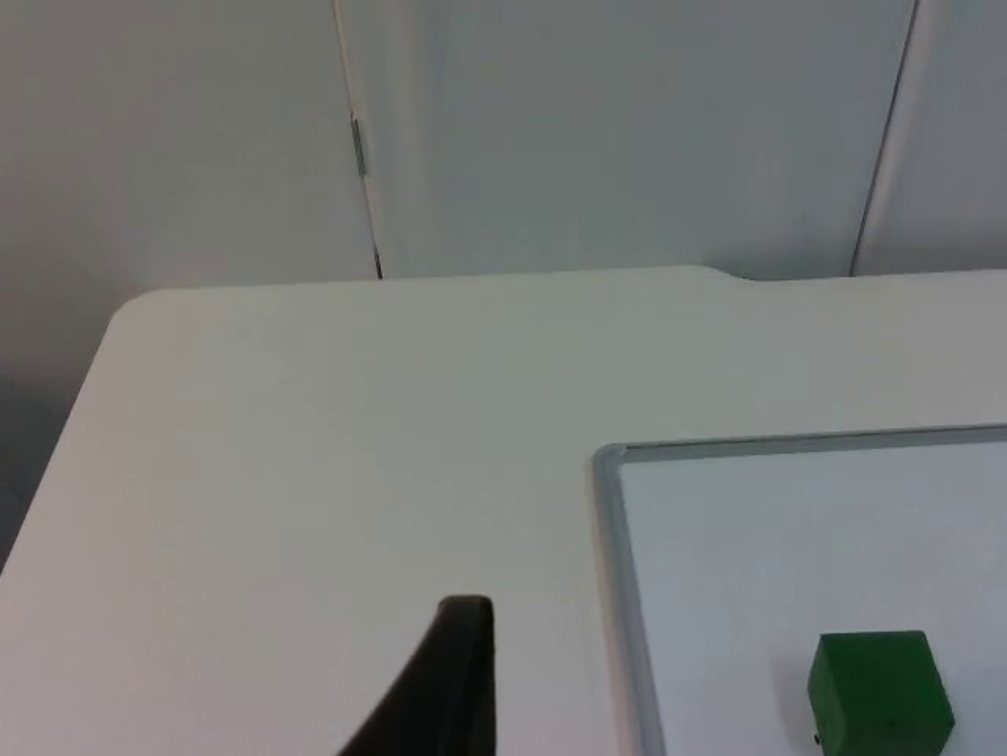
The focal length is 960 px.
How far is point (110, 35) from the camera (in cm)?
64.5
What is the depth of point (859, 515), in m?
0.585
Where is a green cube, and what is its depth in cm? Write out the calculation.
Location: (880, 687)
Edge pixels: (809, 693), (946, 693)
Apparent span = 946 - 809 = 137 px
True span: about 6.5 cm
Depth = focal length * true span / apparent span = 960 * 6.5 / 137 = 45.5 cm
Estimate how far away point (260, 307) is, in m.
0.766
